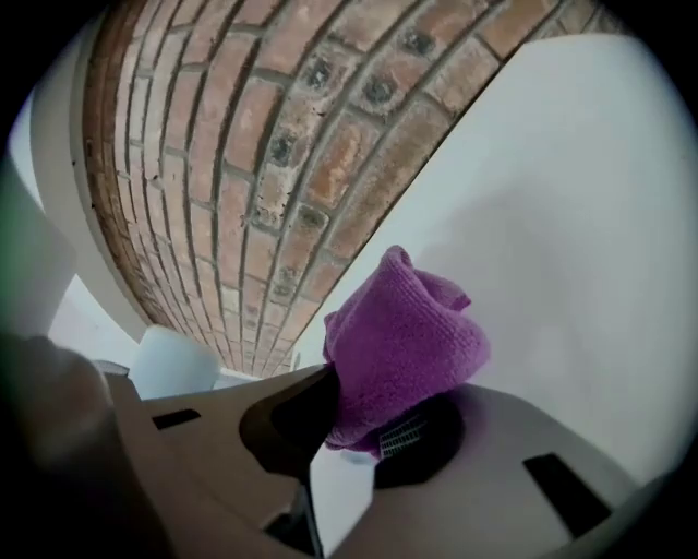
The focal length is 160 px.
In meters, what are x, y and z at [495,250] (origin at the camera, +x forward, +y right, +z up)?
(0.082, 0.088, 0.020)

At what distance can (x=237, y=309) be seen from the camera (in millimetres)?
378

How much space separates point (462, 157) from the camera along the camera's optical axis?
0.377ft

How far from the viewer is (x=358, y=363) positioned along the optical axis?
0.080 m

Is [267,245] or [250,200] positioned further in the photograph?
[267,245]

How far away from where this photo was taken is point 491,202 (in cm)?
8.8

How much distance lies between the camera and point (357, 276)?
9.74 inches

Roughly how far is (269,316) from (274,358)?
365 millimetres

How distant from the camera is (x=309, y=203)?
20.2cm

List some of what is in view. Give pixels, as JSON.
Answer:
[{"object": "purple cloth", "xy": [401, 344]}]

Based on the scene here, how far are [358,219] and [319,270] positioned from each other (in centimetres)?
11.5

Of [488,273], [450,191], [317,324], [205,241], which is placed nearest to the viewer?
[488,273]

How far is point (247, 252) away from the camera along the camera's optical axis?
256 mm

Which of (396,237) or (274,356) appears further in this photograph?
(274,356)

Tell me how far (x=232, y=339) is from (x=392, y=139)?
0.723 metres

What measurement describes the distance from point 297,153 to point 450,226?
7.22 inches

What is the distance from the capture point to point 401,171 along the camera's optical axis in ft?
0.564

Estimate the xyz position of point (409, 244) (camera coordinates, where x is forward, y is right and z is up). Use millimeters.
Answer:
(161, 58, 40)
